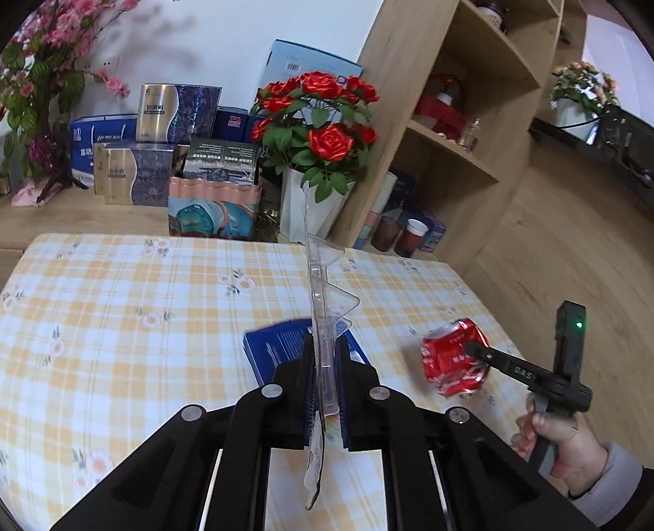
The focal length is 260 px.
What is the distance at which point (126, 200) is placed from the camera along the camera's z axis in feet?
1.75

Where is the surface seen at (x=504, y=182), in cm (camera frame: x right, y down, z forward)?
(55.8, -26.7, 65.6)

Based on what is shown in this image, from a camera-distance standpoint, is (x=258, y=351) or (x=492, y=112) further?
(x=492, y=112)

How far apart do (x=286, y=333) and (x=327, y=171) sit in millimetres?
320

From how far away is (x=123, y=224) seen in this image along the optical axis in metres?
0.48

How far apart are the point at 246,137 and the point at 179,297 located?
486 millimetres

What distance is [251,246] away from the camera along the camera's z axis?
0.54 meters

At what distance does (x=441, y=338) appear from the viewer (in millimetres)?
303

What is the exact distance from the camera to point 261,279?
0.47 meters

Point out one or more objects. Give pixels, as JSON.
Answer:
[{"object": "clear plastic blister package", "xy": [326, 298]}]

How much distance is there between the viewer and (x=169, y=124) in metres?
0.50

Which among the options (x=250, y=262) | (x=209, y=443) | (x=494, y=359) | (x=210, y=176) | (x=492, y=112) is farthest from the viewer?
(x=492, y=112)

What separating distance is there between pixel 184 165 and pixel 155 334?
41.8 cm

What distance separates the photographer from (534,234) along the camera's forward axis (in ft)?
2.11

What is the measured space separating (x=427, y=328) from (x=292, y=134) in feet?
1.55

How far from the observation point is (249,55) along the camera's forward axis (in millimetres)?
565

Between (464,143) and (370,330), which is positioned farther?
(464,143)

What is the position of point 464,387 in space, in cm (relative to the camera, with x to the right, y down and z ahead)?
(17.5, 15.2, 27.3)
